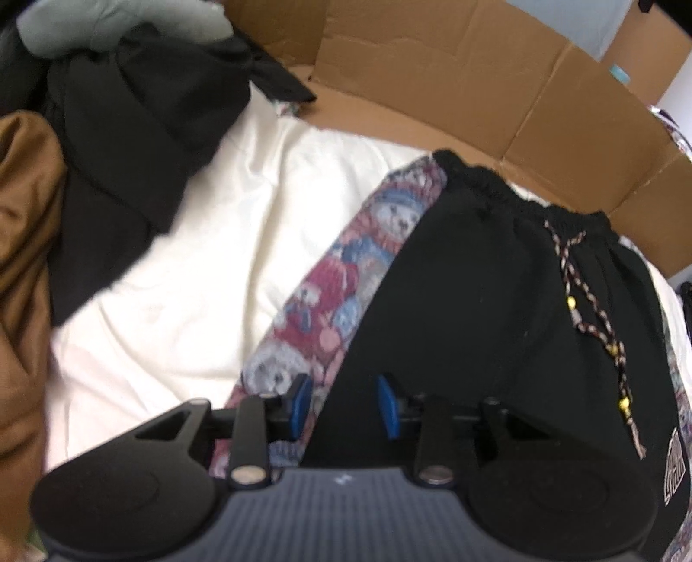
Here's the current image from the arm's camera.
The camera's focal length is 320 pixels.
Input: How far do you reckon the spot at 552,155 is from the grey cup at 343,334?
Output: not in the image
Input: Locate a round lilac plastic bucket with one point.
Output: not in frame
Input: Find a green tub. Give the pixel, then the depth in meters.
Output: not in this picture
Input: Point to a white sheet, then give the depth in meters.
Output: 207,268, 0.168 m
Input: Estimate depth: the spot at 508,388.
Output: 0.169 m
